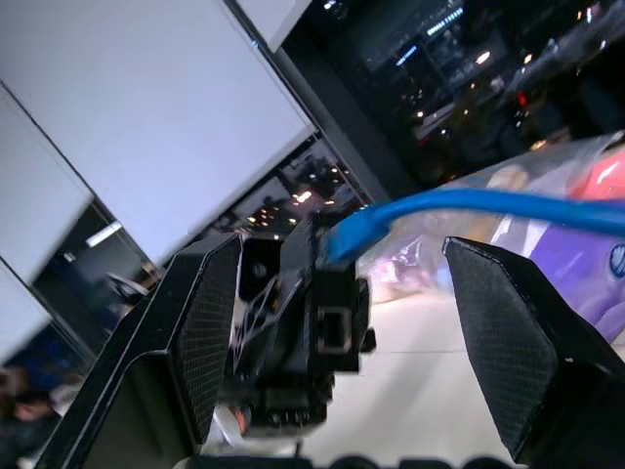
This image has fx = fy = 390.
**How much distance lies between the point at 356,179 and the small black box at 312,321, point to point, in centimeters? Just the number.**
100.1

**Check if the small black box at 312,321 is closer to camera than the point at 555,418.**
No.

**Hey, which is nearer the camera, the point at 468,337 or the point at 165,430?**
point at 165,430

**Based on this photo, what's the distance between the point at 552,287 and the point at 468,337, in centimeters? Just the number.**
2.7

